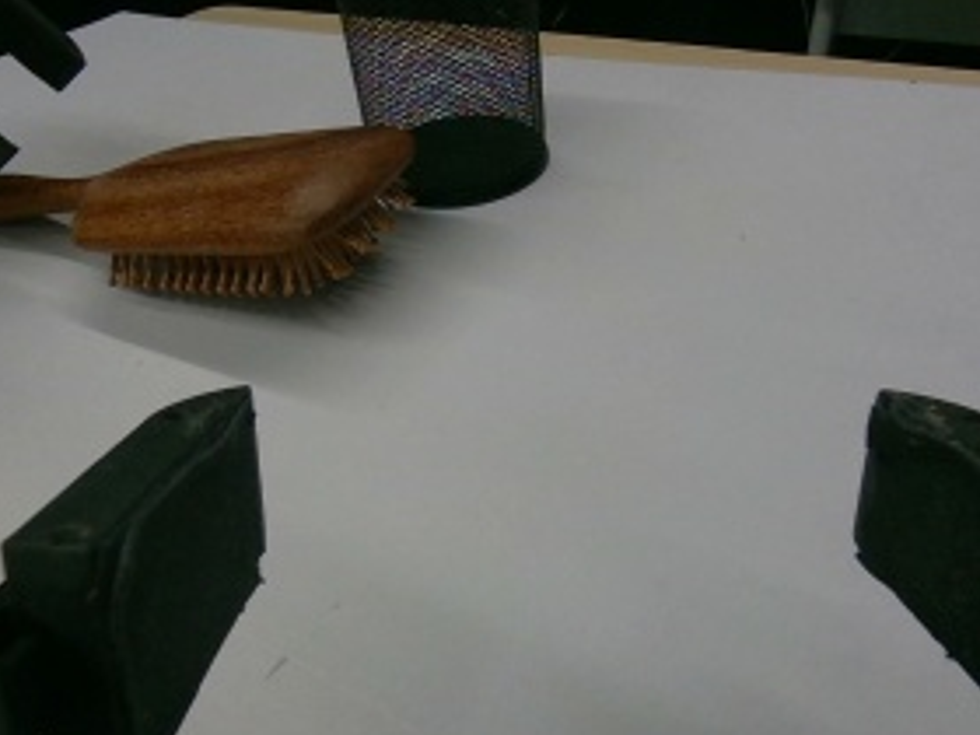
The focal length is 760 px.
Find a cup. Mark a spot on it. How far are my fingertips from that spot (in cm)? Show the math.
Where the fingertips would meet: pixel (552, 424), depth ≈ 11.2 cm
Cup: pixel (439, 19), depth ≈ 27.6 cm
Ahead = object depth - fingertip depth = 27.6 - 11.2 = 16.4 cm
Right of the fingertips ≈ -2.8 cm
Down from the fingertips ≈ -13.8 cm
Distance = sqrt(ahead^2 + right^2 + down^2) = sqrt(16.4^2 + (-2.8)^2 + (-13.8)^2) = 21.6 cm
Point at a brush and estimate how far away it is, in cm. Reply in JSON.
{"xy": [250, 215], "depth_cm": 25.1}
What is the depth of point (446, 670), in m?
0.17
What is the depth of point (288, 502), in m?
0.21
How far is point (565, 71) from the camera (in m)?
0.44
